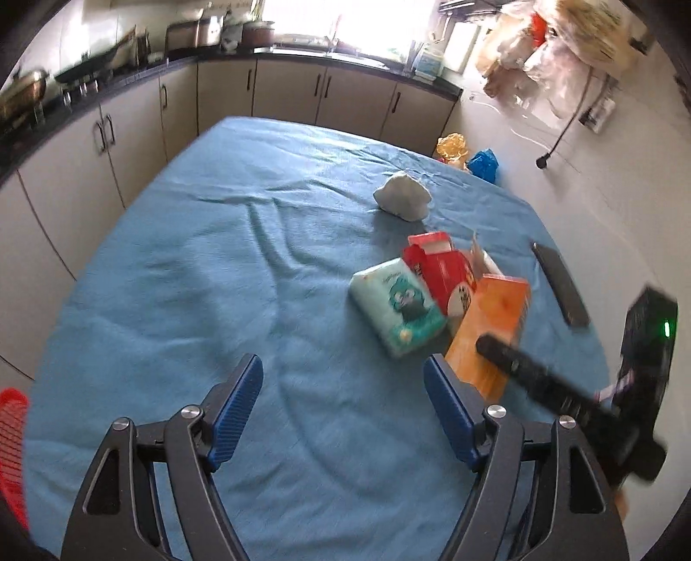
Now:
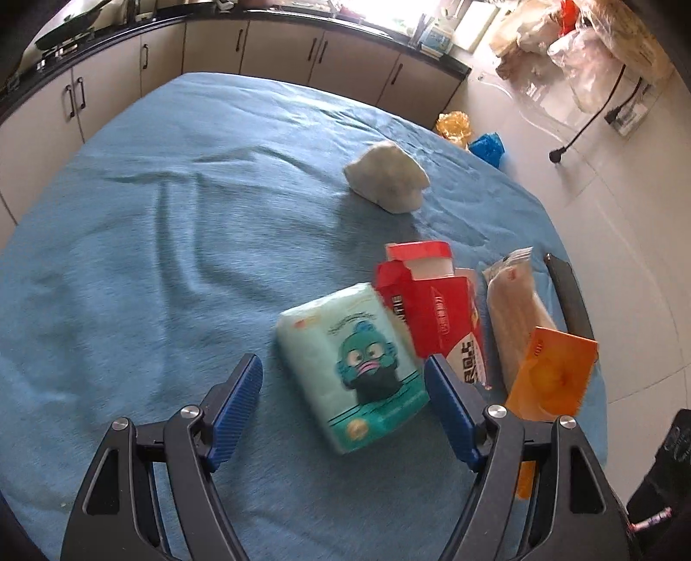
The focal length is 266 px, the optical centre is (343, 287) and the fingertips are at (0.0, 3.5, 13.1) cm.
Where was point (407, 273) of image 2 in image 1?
[421, 251]
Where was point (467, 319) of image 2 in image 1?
[460, 274]
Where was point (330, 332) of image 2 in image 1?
[383, 282]
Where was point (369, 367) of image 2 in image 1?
[407, 301]
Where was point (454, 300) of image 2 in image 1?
[451, 265]
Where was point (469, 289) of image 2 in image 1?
[461, 258]
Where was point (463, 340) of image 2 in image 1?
[459, 286]
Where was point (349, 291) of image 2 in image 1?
[390, 262]
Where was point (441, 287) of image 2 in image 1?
[442, 257]
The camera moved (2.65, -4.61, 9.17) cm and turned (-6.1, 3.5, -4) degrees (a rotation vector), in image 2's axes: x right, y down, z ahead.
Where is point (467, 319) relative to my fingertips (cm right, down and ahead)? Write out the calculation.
In image 1: (460, 274)
Lens distortion: small
With the camera's turn undone = (460, 274) rotated by (6.1, -3.5, 4) degrees = (444, 254)
Disparity in y = 254 - 319 = -65 px
Pixels from centre = 254 - 287 = -33 px
Depth = (focal length * move down - pixels from centre * move ahead) / disparity = (266 * (-4.61) - (-33) * 9.17) / (-65) = (-1226.26 - (-302.61)) / (-65) = -923.65 / (-65) = 14.2 cm
Right of the camera ≈ 7.2 cm
Down from the camera ≈ 1.9 cm
Offset = (right, down, depth) - fingertips = (7.2, 1.9, 14.2) - (0.0, 3.5, 13.1) = (7.2, -1.6, 1.1) cm
Between the fingers? no
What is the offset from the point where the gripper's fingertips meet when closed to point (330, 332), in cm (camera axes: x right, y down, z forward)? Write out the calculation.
In image 1: (383, 282)
Lens distortion: small
With the camera's turn undone = (383, 282) rotated by (6.1, -3.5, 4) degrees = (368, 256)
Disparity in y = 256 - 332 = -76 px
Pixels from centre = 256 - 287 = -31 px
Depth = (focal length * move down - pixels from centre * move ahead) / disparity = (266 * (-4.61) - (-31) * 9.17) / (-76) = (-1226.26 - (-284.27)) / (-76) = -941.99 / (-76) = 12.4 cm
Right of the camera = (x - centre x) * depth / focal length = (330 - 343) * 12.4 / 266 = -0.6 cm
Down from the camera = (y - centre y) * depth / focal length = (332 - 287) * 12.4 / 266 = 2.1 cm
Offset = (right, down, depth) - fingertips = (-0.6, 2.1, 12.4) - (0.0, 3.5, 13.1) = (-0.6, -1.4, -0.7) cm
Between the fingers? maybe
